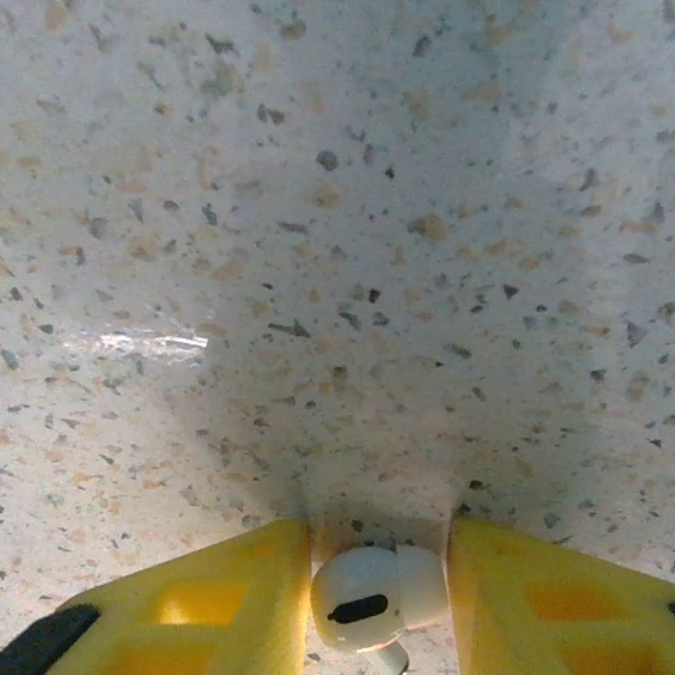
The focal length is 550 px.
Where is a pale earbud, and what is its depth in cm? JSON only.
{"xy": [376, 594], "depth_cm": 8.2}
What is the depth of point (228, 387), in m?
0.078
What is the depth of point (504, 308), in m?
0.069
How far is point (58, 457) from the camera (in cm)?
8.7
